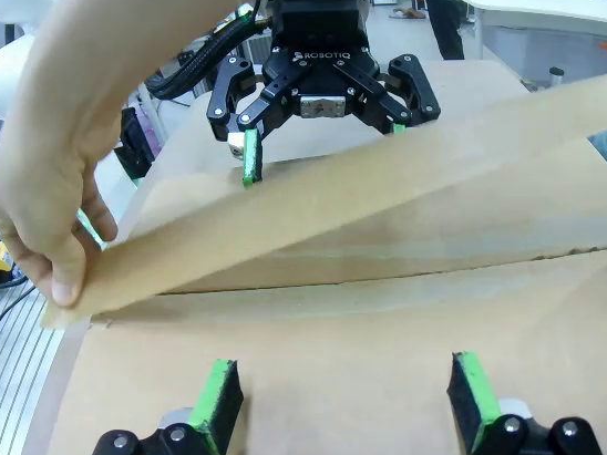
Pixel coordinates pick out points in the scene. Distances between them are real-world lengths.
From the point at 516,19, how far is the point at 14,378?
1773mm.
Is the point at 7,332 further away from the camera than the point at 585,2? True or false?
False.
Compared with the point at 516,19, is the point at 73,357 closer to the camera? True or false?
True.
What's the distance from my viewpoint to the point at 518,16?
1206mm.
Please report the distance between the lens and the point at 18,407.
465mm.
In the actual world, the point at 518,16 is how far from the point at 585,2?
613mm.
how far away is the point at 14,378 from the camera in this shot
512mm.
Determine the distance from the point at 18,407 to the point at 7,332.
189mm.
